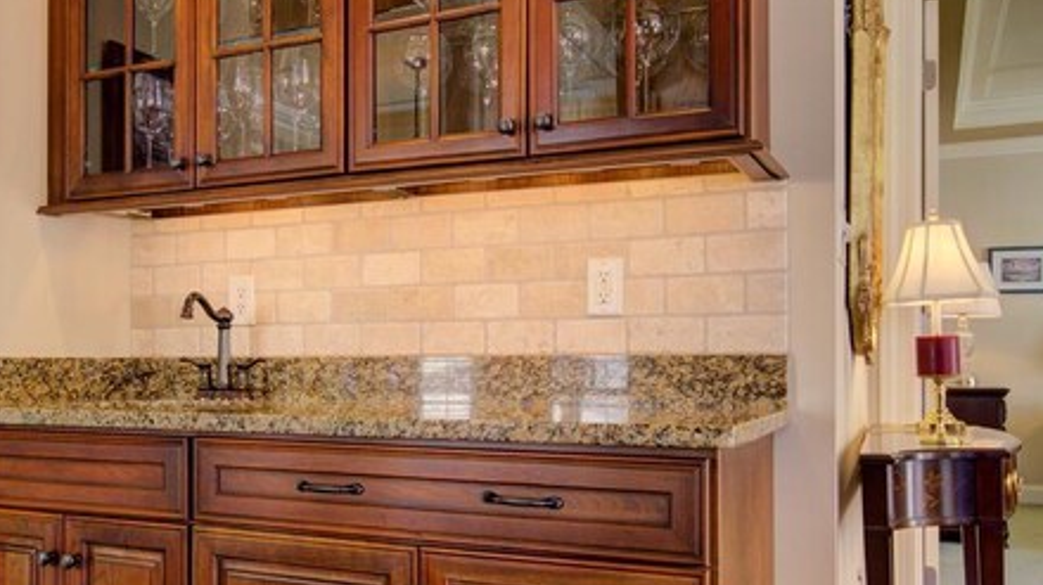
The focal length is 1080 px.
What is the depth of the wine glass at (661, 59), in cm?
198.3
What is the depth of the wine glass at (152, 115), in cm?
256.4
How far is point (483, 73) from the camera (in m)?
2.146
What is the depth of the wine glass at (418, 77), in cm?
221.7
